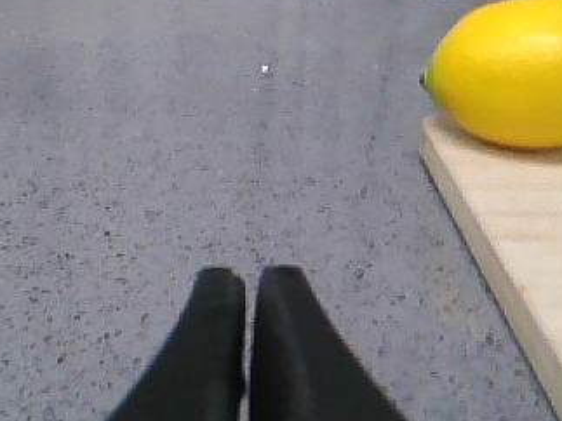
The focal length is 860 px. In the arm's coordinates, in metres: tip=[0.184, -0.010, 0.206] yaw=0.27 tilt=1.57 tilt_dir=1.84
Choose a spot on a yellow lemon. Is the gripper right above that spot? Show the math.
Yellow lemon: pixel (535, 72)
Where the gripper would land: below the picture
Offset right in the picture ≈ 0.121 m
Offset up in the picture ≈ 0.232 m
Picture right, in the arm's axes = (cos(yaw), sin(yaw)) = (cos(0.27), sin(0.27)) = (0.964, 0.267)
Picture up, in the arm's axes = (-sin(yaw), cos(yaw)) = (-0.267, 0.964)
Move = offset right × picture right + offset up × picture up = 0.121 × (0.964, 0.267) + 0.232 × (-0.267, 0.964) = (0.055, 0.256) m
Goal = tip + move = (0.184, -0.010) + (0.055, 0.256) = (0.239, 0.246) m
Distance to move = √(0.055² + 0.256²) = 0.262 m
Lined up (within 0.02 m)? 0.262 ≥ 0.02, so no
